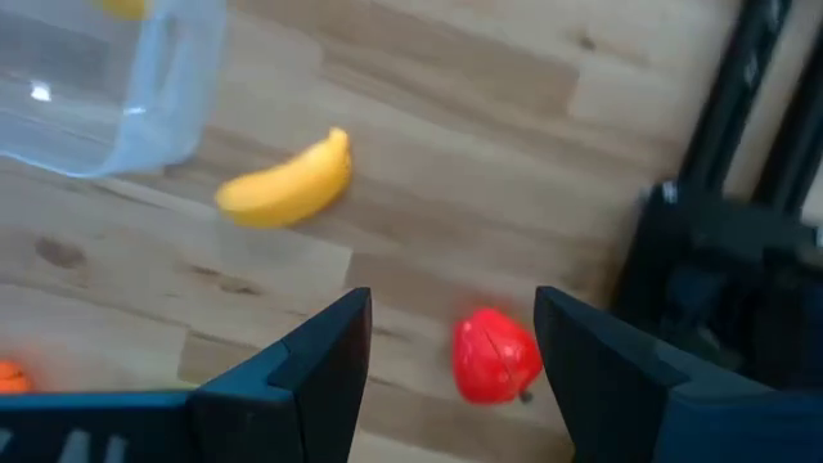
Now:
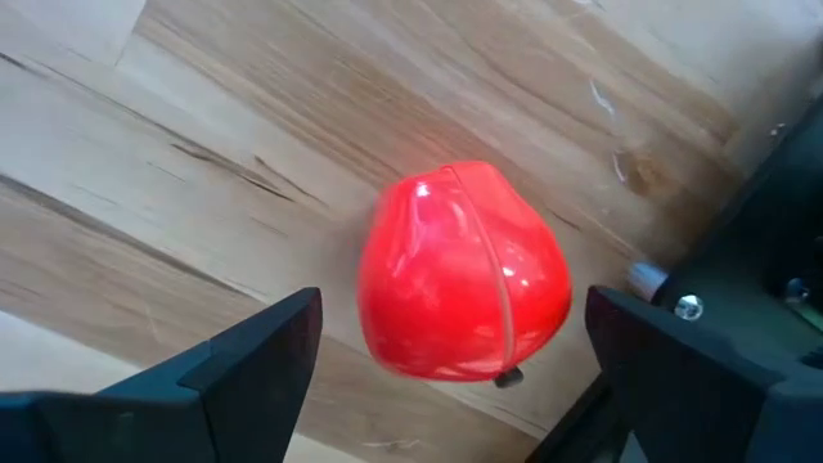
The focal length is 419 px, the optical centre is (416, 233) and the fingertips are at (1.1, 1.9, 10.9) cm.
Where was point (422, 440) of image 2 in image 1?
[506, 449]
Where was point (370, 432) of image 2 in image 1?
[479, 446]
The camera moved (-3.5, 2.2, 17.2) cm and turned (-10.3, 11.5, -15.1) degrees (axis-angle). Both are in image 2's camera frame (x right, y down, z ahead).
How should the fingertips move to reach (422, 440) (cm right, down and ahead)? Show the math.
In image 1: (506, 449)
Lens distortion: small
Without the rotation = (506, 449) rotated by (10.3, -11.5, 15.1) degrees = (373, 364)
Disparity in y = 364 - 440 = -76 px
Pixels from centre = 364 - 233 = 131 px
Depth = (focal length × move down - pixels from centre × move ahead) / disparity = (419 × 2.2 - 131 × 17.2) / (-76) = (921.8 - 2253.2) / (-76) = -1331.4 / (-76) = 17.5 cm
Right of the camera = (x - centre x) × depth / focal length = (422 - 416) × 17.5 / 419 = 0.3 cm
Down from the camera = (y - centre y) × depth / focal length = (440 - 233) × 17.5 / 419 = 8.6 cm
From the fingertips = (right, down, depth) - fingertips = (0.3, 8.6, 17.5) - (1.1, 1.9, 10.9) = (-0.8, 6.7, 6.6) cm
Between the fingers? no
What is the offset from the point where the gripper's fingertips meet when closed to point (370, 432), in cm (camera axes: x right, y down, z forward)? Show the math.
In image 1: (479, 446)
Lens distortion: small
Without the rotation = (479, 446) rotated by (10.3, -11.5, 15.1) degrees = (350, 357)
Disparity in y = 357 - 432 = -75 px
Pixels from centre = 357 - 233 = 124 px
Depth = (focal length × move down - pixels from centre × move ahead) / disparity = (419 × 2.2 - 124 × 17.2) / (-75) = (921.8 - 2132.8) / (-75) = -1211 / (-75) = 16.1 cm
Right of the camera = (x - centre x) × depth / focal length = (370 - 416) × 16.1 / 419 = -1.8 cm
Down from the camera = (y - centre y) × depth / focal length = (432 - 233) × 16.1 / 419 = 7.6 cm
From the fingertips = (right, down, depth) - fingertips = (-1.8, 7.6, 16.1) - (1.1, 1.9, 10.9) = (-2.9, 5.7, 5.2) cm
Between the fingers? no
